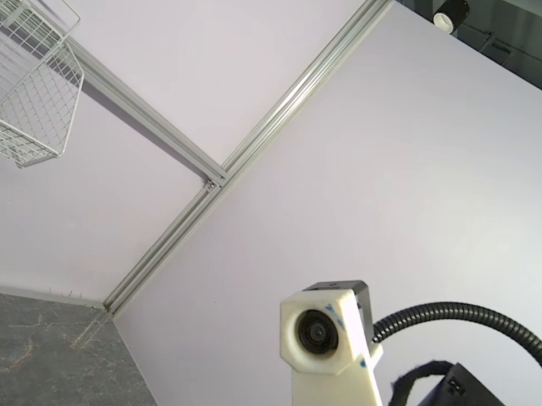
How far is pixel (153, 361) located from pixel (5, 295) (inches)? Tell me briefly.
The distance of pixel (153, 361) from pixel (5, 295) is about 12.3 in.

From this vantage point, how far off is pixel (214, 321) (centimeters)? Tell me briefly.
Pixel (214, 321) sits 80.5 cm from the camera.

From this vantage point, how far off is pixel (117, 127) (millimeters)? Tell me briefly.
The estimated depth of pixel (117, 127) from the camera is 674 mm.

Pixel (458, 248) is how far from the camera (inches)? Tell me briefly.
The distance between the lens and pixel (458, 248) is 27.3 in.

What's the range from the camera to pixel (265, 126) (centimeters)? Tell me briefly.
The camera is separated from pixel (265, 126) by 89.6 cm.

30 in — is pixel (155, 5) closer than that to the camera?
yes

